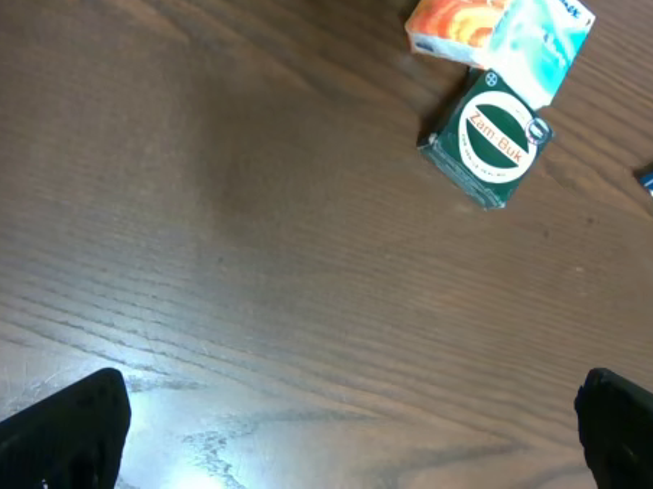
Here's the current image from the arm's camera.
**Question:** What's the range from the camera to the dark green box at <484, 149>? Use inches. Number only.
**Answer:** 11.2

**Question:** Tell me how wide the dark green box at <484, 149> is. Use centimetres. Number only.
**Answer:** 6.1

